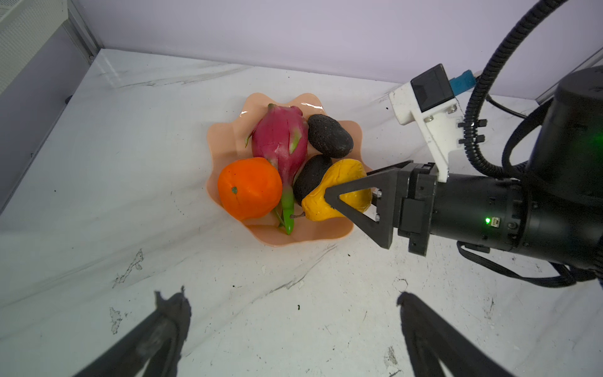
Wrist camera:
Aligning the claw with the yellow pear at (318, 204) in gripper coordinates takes 2 centimeters to the right and 4 centimeters down.
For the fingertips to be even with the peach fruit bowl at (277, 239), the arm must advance 14 centimeters.
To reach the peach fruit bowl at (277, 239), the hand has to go left.
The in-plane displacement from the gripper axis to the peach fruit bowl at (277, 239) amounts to 3 centimeters to the left and 9 centimeters down.
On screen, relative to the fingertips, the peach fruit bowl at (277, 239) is higher.
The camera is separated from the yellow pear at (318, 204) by 23 centimeters.
